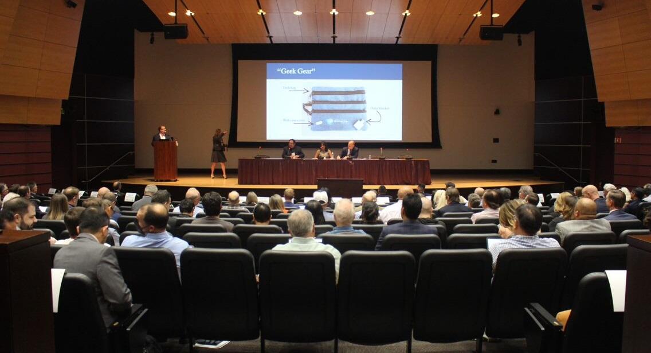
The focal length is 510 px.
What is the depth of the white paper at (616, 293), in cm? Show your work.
Endpoints: (616, 269), (616, 312)
Real size ≈ 16.2 cm
Size in the image = 312 - 269 = 43 px
Distance from the camera = focal length × real size / size in the image = 510 × 16.2 / 43 = 192.1 cm
